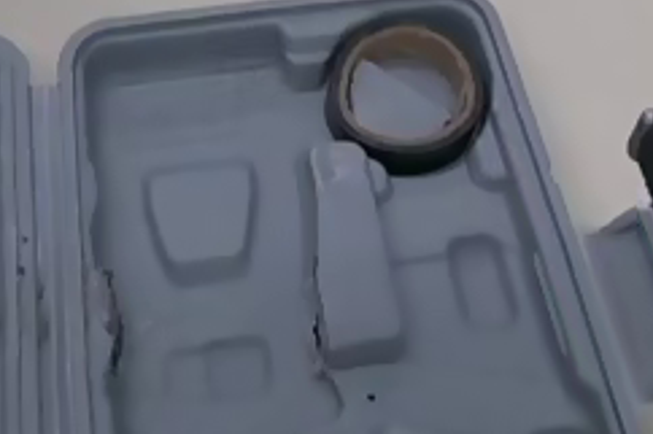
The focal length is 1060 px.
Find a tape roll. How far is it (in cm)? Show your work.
Position in the image: (371, 66)
Opposite edges: (339, 53), (471, 137)
Span in pixels = sqrt((471 - 339)**2 + (137 - 53)**2) = 156 px
Actual span ~ 4.1 cm
Depth = focal length * actual span / span in pixels = 1060 * 4.1 / 156 = 27.9 cm
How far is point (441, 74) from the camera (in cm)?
28.8
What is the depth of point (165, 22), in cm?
28.8
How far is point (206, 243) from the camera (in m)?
0.265
